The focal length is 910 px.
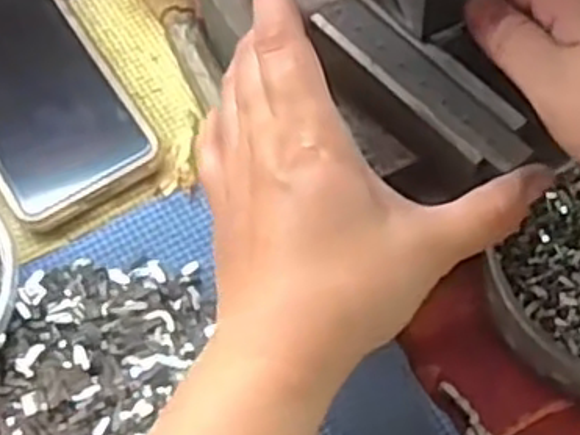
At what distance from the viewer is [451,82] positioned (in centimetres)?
34.8

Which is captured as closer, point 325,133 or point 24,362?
point 325,133

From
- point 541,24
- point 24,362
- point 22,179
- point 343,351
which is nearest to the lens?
point 343,351

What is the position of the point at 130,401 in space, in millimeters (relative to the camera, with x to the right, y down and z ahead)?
(-69, 80, 397)

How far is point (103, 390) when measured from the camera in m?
0.398

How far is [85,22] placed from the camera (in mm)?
513

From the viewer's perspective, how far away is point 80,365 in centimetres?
40.1

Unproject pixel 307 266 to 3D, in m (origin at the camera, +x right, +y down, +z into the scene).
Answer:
(0.006, 0.017, 0.308)

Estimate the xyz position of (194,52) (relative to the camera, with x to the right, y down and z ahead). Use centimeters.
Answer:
(-4.7, -8.3, 47.6)

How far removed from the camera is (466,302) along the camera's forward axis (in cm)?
43.1

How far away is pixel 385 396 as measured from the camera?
40.1cm

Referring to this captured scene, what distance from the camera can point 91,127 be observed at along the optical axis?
0.470 m

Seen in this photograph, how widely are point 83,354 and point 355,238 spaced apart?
6.13 inches

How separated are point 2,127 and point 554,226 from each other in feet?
0.894

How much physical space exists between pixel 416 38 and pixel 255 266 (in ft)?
0.369

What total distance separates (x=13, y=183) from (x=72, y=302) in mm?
70

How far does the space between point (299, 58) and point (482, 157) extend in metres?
0.074

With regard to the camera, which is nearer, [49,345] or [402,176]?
[402,176]

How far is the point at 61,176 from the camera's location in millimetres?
457

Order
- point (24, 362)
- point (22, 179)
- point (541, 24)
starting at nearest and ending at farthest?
point (541, 24) < point (24, 362) < point (22, 179)

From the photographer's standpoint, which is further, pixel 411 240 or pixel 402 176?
pixel 402 176

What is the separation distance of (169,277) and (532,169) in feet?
0.591

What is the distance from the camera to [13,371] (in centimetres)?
40.5
